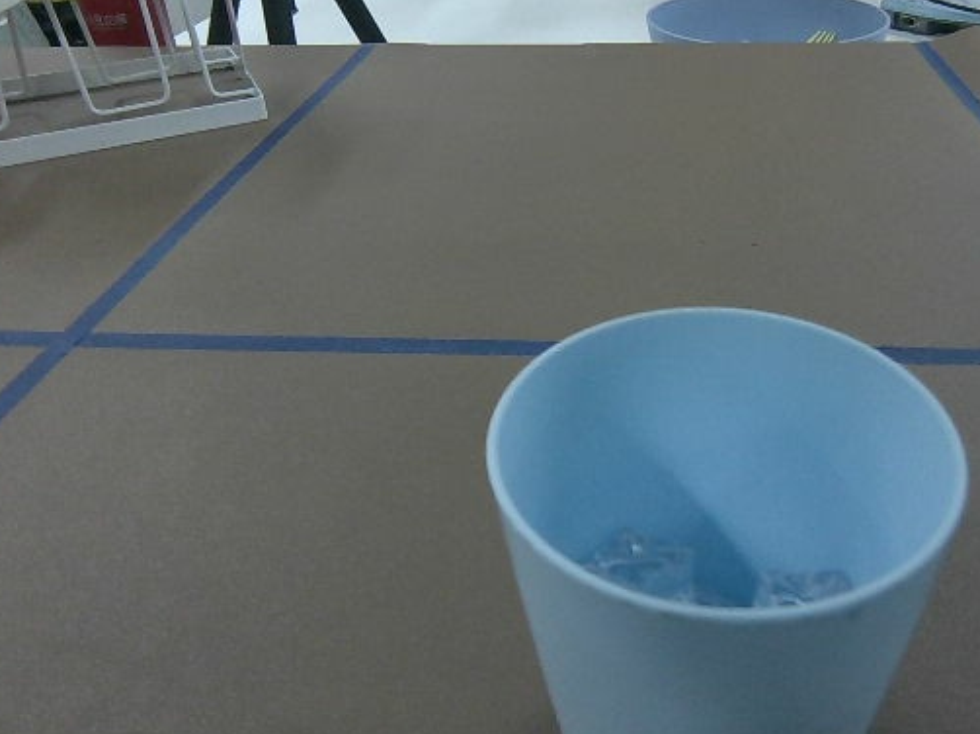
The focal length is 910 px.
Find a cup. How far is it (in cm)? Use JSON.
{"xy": [758, 449], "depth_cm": 19.1}
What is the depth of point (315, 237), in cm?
40.9
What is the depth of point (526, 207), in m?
0.429
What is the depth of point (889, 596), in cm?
12.5
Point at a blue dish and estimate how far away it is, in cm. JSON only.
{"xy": [779, 16], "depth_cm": 82.2}
